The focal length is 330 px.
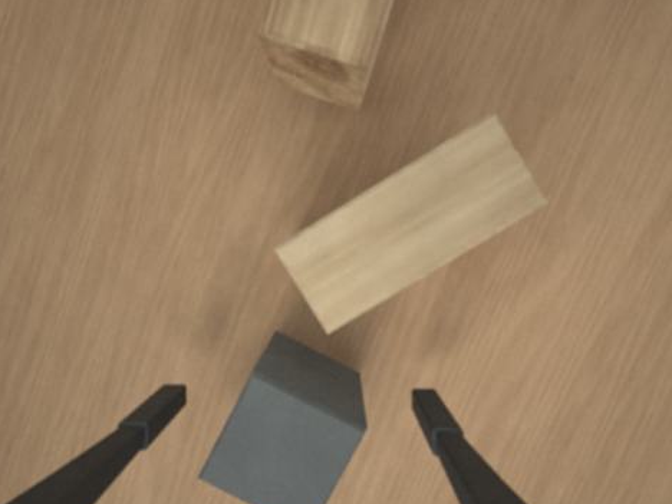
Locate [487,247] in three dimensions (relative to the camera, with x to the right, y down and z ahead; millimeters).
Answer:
(56, -2, 123)

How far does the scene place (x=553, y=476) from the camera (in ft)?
0.431

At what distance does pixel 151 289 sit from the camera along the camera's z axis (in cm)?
12.6

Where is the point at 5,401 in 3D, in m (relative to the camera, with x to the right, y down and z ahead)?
(-0.132, 0.059, 0.131)

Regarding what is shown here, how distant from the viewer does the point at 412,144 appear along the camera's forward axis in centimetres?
12.0

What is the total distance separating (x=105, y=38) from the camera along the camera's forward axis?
4.62 inches

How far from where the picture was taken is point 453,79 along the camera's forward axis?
118 mm

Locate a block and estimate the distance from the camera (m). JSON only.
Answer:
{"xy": [289, 432], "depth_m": 0.093}

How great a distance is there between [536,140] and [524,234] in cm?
3.4

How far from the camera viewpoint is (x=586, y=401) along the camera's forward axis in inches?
5.06

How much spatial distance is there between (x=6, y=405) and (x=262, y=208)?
13.0 centimetres

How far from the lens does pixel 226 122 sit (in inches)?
4.72

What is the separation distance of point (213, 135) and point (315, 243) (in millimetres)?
66

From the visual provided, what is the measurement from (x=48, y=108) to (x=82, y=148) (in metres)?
0.019

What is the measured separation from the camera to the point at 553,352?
0.127m
